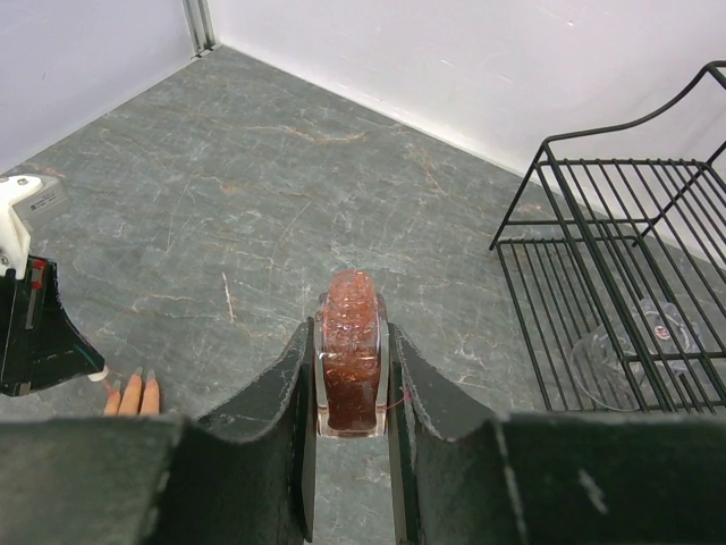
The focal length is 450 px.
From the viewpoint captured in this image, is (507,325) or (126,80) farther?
(126,80)

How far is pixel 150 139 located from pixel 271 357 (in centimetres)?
39.7

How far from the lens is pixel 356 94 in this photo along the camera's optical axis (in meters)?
0.724

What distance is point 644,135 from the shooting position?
54.6cm

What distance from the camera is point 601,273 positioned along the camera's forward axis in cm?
34.6

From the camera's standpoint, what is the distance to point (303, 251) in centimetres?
53.8

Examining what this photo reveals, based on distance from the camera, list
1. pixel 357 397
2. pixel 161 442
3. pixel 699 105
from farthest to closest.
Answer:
pixel 699 105 > pixel 357 397 > pixel 161 442

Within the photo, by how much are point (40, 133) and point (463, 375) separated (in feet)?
2.347

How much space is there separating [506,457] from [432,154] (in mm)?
651

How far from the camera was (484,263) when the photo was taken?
544 millimetres

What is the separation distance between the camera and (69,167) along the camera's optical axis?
59.8 centimetres

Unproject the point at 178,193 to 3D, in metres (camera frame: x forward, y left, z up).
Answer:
(0.581, 0.240, 0.105)

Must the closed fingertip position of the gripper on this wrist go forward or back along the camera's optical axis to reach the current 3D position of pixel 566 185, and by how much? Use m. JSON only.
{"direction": "forward", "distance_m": 0.241}

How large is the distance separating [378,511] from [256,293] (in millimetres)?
255

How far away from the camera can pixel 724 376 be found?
465mm

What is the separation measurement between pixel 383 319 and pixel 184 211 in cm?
50.5

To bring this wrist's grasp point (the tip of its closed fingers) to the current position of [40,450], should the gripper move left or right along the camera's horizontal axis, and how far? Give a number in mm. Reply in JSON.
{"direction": "left", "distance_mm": 21}

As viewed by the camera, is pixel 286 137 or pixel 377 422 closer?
pixel 377 422

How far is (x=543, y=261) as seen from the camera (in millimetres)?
550

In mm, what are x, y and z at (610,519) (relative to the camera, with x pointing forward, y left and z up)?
(29, -17, -16)

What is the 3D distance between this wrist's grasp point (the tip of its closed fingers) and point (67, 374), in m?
0.320

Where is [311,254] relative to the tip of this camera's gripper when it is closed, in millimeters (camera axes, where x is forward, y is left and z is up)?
(387, 58, 43)

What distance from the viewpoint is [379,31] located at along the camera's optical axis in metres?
0.642

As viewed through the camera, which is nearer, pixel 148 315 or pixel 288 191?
pixel 148 315

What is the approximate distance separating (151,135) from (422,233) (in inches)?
16.57

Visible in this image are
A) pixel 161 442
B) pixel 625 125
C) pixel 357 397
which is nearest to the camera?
pixel 161 442

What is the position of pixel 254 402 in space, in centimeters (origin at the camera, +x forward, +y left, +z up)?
(8.6, 2.1, -2.5)
